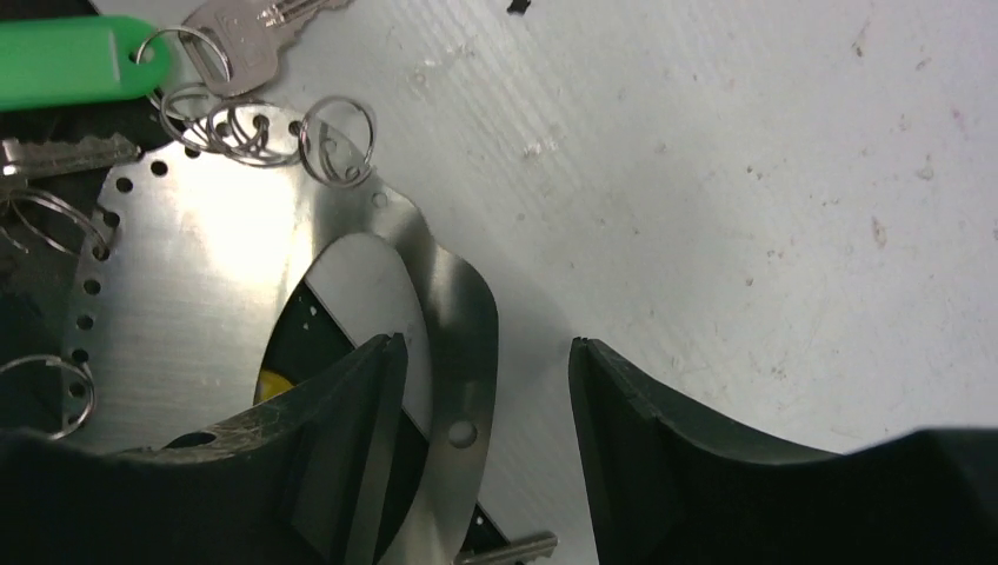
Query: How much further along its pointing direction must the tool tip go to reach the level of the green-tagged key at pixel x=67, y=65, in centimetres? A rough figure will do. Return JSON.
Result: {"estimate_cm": 4}
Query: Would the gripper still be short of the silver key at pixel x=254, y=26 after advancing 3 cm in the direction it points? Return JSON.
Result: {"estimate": true}
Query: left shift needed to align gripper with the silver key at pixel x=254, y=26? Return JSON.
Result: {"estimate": true}
